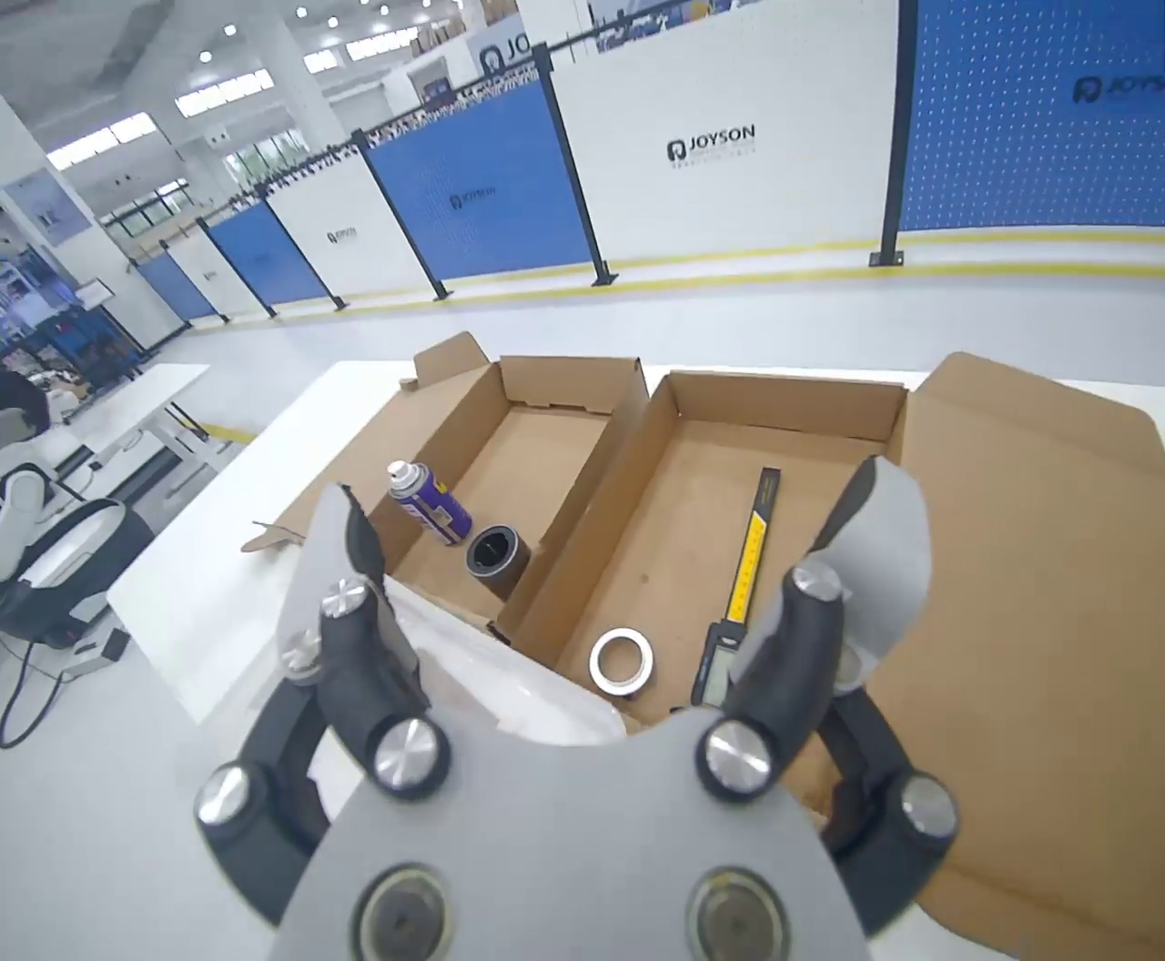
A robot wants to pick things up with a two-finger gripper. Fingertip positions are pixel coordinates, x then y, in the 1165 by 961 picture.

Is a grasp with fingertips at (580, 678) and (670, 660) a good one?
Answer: Yes

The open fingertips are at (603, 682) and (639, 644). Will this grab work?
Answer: No

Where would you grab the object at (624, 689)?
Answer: [[587, 698], [656, 632]]

